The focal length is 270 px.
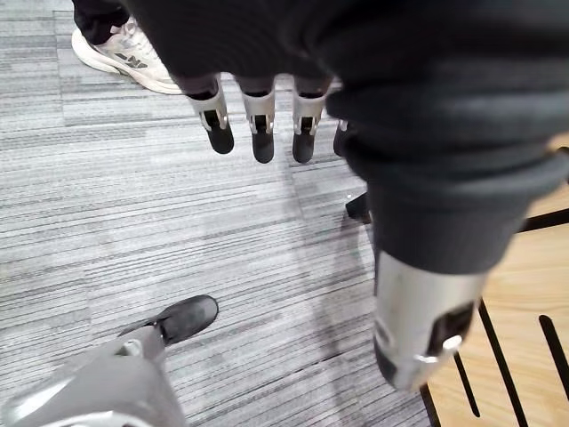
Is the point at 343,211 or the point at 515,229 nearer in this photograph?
the point at 515,229

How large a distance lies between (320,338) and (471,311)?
0.624 m

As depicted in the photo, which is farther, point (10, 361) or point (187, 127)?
point (187, 127)

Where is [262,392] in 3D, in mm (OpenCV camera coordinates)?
(-63, 367, 579)

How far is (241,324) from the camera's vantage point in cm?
59.4

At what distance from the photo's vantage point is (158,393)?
0.175 m

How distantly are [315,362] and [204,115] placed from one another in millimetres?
619

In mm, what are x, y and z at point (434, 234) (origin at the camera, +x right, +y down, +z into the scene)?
(30, 3, 56)

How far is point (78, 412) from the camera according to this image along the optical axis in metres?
0.127

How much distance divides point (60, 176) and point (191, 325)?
422 millimetres

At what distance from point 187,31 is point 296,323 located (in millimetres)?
629

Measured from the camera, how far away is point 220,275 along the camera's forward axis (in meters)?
0.604

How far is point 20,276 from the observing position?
1.696 feet

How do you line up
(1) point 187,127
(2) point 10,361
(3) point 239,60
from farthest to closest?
(1) point 187,127 → (2) point 10,361 → (3) point 239,60

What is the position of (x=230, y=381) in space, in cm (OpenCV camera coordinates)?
(-12.9, 33.5, 56.6)

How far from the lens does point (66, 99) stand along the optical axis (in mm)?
605

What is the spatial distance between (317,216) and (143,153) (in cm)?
44.4

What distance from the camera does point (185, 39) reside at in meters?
0.070

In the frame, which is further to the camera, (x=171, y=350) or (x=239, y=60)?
(x=171, y=350)

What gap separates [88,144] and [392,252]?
73.7 centimetres

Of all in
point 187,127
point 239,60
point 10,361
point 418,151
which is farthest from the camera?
point 187,127

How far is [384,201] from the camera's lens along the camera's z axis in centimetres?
6.1

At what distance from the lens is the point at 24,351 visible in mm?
493
